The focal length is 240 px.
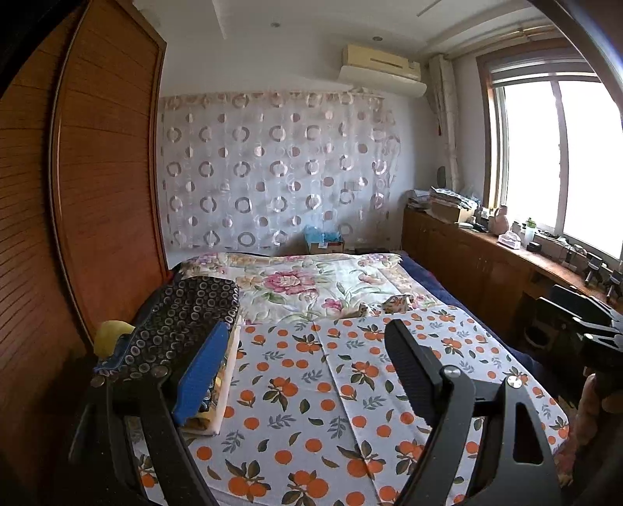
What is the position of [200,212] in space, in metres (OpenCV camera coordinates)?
(-0.918, -0.433, 1.954)

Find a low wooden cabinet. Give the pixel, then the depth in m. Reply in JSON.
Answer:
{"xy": [487, 265], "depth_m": 1.296}

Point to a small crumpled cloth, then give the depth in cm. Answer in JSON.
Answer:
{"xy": [397, 304], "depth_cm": 96.3}

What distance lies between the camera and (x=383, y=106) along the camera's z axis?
1.820m

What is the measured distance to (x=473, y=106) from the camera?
1.391m

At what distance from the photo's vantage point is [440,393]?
0.211 feet

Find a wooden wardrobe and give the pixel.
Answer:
[97,195]

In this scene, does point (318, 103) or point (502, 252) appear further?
point (318, 103)

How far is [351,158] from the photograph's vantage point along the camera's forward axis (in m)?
1.983

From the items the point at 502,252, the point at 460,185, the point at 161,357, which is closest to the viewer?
the point at 161,357

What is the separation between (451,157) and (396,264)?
4.333 feet

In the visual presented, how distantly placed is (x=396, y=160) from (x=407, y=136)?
0.291 metres

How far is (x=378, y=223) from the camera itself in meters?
2.246

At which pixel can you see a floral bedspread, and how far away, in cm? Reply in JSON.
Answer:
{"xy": [312, 284], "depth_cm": 118.2}

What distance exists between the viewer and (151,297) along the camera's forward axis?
0.949 m

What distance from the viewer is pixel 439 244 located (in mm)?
1782

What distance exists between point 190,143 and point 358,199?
158.8 cm

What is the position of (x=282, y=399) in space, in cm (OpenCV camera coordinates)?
(-3.2, 19.3, 29.7)

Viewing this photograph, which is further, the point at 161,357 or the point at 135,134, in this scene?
the point at 135,134

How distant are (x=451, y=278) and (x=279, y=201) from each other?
1.570 metres

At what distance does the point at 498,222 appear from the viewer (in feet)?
4.467
